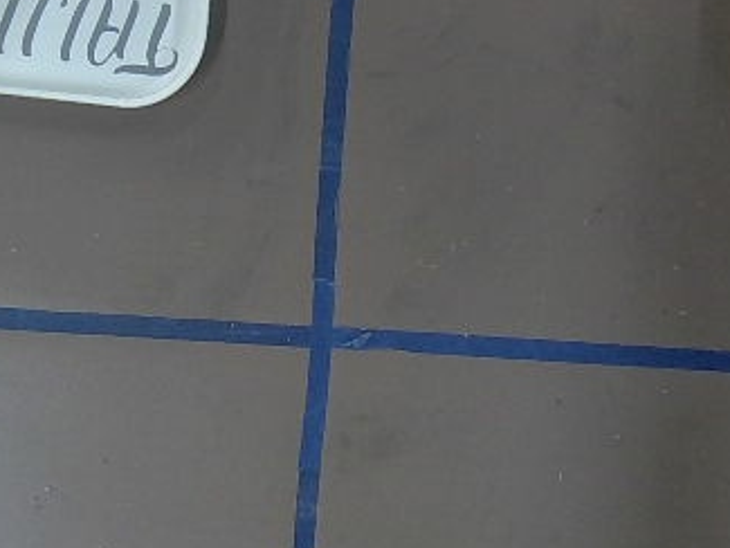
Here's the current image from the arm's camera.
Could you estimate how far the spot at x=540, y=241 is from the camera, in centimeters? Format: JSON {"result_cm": 48.9}
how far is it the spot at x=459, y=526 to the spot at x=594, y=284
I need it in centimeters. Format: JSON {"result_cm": 12.9}
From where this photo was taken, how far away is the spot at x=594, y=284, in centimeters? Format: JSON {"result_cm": 49.3}
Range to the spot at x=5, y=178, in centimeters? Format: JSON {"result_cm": 45.9}
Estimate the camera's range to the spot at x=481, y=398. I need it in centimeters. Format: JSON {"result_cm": 49.0}
